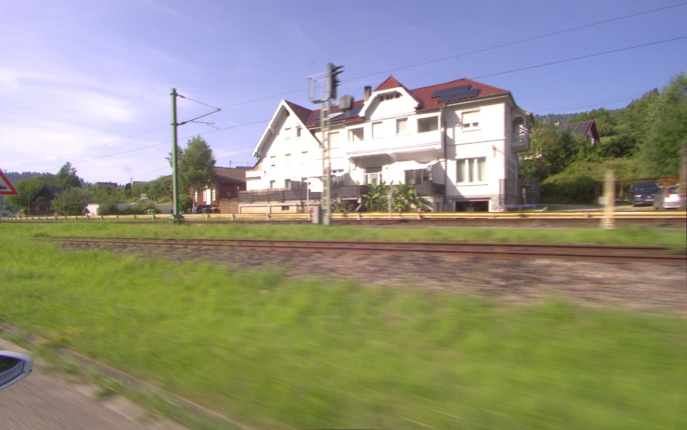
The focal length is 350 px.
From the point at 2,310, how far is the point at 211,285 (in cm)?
300

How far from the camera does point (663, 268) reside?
505 centimetres

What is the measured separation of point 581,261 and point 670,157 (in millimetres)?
36825

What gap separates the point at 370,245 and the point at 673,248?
5.97 metres

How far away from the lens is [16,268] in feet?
28.5

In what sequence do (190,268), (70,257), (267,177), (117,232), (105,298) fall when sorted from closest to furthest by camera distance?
(105,298) < (190,268) < (70,257) < (117,232) < (267,177)

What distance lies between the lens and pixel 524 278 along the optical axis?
16.9ft

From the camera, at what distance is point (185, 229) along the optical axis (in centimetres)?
1762

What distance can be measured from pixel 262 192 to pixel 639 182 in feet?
120

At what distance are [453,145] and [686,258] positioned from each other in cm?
2362

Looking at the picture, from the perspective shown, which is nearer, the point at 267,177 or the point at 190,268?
the point at 190,268

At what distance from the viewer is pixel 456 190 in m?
28.4

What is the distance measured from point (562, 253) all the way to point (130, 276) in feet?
28.8

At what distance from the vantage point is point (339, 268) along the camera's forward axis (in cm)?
660

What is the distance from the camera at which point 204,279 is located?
7014 millimetres

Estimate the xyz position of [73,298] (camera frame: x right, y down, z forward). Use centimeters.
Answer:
(-439, 120, 571)

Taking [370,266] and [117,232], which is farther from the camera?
[117,232]

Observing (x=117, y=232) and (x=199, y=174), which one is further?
(x=199, y=174)

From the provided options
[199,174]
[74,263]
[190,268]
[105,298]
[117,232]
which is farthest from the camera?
[199,174]

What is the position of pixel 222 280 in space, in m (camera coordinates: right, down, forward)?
(-2.36, 1.10, 6.79)

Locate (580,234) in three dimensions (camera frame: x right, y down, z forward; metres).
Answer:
(5.96, 0.31, 8.85)

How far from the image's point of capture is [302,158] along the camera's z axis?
3722cm

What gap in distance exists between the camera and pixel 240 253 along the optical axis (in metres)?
8.59
